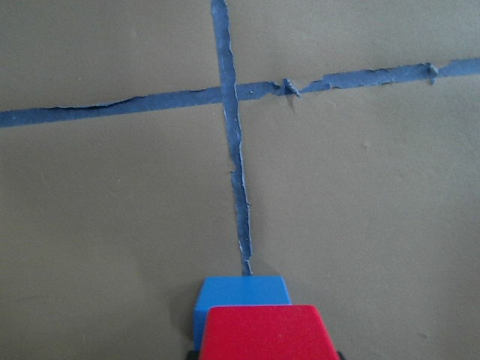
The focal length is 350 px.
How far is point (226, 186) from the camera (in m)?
0.218
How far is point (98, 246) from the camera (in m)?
0.220
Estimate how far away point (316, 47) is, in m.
0.214
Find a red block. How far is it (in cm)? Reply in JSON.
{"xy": [271, 331], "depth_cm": 13.8}
